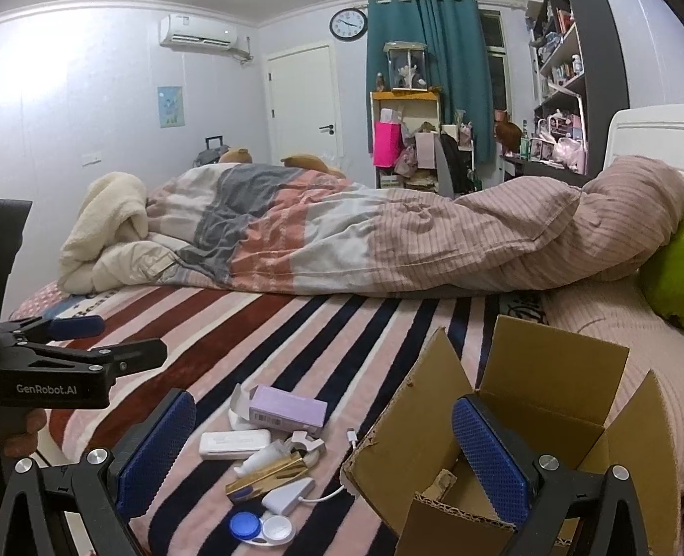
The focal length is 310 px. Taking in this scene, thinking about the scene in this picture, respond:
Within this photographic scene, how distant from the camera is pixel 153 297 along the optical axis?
62.5 centimetres

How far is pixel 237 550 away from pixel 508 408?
0.279 meters

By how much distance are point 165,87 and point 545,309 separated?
295.9 cm

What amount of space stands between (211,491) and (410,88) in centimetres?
292.6

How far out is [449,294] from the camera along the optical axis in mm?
606

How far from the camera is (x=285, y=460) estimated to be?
26.1 cm

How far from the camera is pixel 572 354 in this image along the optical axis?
191mm

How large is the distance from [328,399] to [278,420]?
8.1 centimetres

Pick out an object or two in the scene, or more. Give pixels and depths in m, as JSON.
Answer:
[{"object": "purple carton", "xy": [289, 407], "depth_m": 0.320}, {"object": "open cardboard box", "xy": [557, 421], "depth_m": 0.195}, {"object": "white flat case", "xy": [235, 444], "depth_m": 0.285}, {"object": "gold bar-shaped box", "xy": [268, 475], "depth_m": 0.246}]

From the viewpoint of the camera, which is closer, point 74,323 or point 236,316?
point 74,323

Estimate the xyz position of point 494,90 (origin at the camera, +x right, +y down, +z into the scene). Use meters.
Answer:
(1.441, -1.770, 2.202)

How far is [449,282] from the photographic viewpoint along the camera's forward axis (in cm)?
56.0

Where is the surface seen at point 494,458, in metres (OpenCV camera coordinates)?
(0.048, 0.054, 0.074)

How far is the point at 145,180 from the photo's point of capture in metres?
2.030

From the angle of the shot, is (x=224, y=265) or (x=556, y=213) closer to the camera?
(x=556, y=213)

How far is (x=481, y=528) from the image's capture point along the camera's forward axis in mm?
80

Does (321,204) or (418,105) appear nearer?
(321,204)

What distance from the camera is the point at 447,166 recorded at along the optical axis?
1.815m
